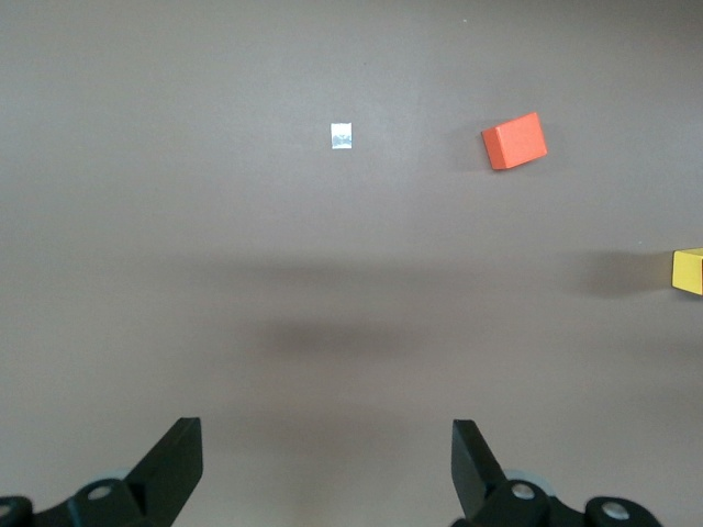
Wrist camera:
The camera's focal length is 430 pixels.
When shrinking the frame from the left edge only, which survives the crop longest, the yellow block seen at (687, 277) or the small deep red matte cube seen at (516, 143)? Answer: The yellow block.
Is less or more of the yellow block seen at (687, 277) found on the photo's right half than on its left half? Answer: More.
